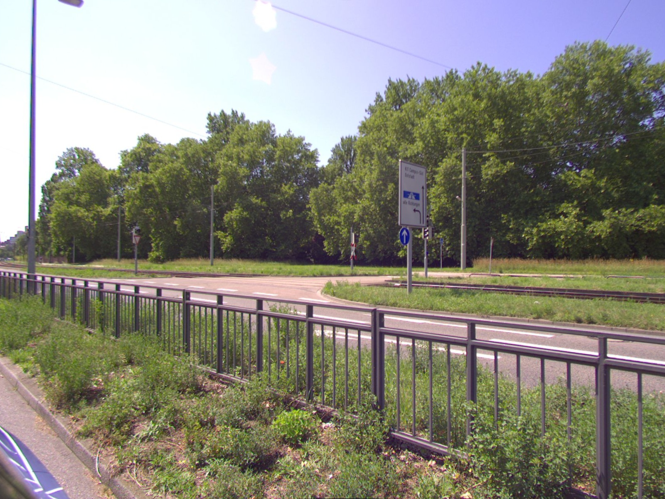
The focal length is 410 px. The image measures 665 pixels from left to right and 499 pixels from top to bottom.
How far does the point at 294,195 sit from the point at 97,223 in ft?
139

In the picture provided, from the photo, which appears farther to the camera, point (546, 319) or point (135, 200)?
point (135, 200)

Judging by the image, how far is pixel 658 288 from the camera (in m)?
16.0

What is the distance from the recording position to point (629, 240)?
4148 centimetres

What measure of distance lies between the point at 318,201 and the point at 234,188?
18184mm

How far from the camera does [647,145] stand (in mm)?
40429

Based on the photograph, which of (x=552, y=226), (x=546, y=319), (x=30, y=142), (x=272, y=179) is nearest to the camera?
(x=546, y=319)

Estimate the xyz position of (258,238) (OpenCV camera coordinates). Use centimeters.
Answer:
(-1186, -176, 6678)

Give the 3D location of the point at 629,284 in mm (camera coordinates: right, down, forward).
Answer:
(12656, 1433, 17201)

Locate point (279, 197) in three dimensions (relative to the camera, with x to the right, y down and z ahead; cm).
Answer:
(-845, -799, 6591)

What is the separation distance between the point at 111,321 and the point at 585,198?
41.5m

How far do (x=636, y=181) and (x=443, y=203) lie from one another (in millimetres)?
18111

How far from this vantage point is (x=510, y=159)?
42159 mm

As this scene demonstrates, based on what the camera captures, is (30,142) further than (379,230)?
No

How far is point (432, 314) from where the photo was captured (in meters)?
11.7

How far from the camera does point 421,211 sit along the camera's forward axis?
1418cm

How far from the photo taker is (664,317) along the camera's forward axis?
28.5 feet

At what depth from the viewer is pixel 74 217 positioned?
3210 inches

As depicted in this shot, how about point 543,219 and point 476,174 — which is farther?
point 476,174

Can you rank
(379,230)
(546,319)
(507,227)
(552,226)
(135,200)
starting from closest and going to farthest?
(546,319), (552,226), (507,227), (379,230), (135,200)

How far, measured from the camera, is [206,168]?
235ft

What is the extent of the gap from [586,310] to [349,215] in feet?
142

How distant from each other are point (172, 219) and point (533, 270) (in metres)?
56.0
